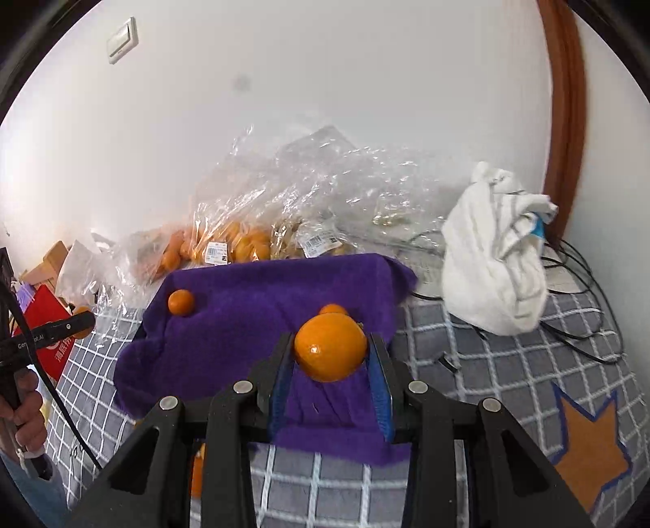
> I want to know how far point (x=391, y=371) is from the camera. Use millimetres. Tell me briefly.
Approximately 86mm.
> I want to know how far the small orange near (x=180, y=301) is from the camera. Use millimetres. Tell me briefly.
Approximately 303mm.
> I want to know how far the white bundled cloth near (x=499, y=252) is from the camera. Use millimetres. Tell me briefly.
Approximately 214mm.
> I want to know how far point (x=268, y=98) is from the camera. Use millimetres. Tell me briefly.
Approximately 317mm.
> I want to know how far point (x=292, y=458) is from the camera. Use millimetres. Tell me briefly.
Approximately 176mm.
